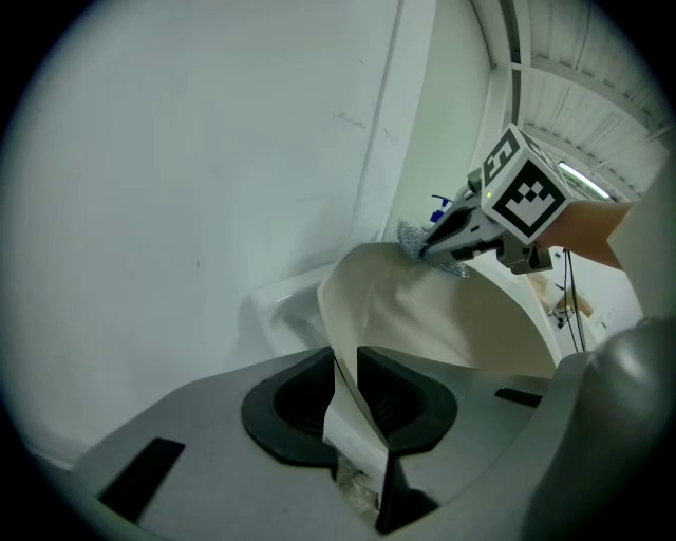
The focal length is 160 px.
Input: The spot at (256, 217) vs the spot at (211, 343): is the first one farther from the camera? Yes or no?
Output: no
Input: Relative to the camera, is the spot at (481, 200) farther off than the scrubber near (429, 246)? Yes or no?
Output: no
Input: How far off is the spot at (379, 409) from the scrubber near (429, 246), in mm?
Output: 209 millimeters
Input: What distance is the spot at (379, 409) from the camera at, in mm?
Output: 79 millimeters
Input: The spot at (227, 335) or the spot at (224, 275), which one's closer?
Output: the spot at (224, 275)
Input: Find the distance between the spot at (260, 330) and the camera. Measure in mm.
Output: 210 millimeters
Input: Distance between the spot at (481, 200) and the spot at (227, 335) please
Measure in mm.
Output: 348 millimeters
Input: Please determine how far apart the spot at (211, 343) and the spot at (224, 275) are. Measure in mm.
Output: 104 millimeters
